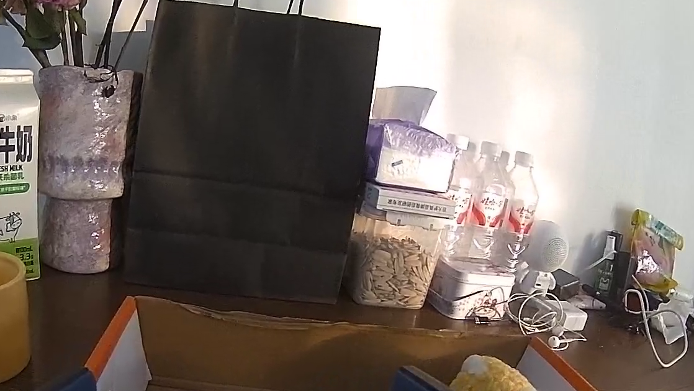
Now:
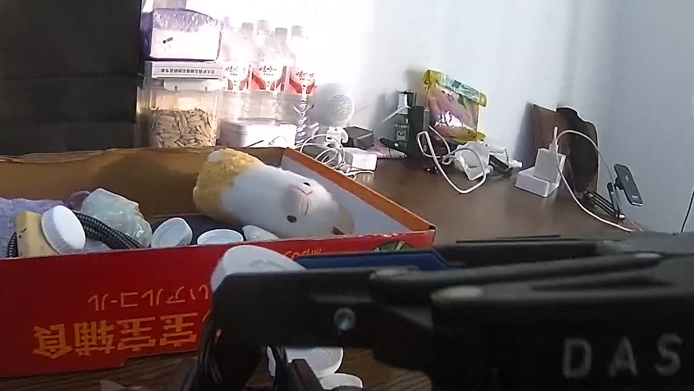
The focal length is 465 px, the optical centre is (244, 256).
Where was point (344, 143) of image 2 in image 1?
[551, 291]
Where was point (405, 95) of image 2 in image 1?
[612, 237]
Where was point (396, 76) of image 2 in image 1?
[605, 214]
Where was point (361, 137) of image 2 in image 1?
[568, 285]
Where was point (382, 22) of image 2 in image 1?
[599, 151]
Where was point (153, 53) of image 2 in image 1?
[379, 177]
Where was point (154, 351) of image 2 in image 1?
out of view
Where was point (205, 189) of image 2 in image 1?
out of view
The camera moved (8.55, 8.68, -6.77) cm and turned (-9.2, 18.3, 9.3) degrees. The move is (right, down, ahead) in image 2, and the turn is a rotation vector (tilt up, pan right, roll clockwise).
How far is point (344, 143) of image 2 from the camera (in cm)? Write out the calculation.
Match in image 1: (551, 291)
Lens distortion: too large to triangulate
Depth by eye ~ 83.5 cm
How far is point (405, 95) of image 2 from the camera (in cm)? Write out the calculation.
Match in image 1: (612, 237)
Lens distortion: too large to triangulate
Depth by eye ~ 86.3 cm
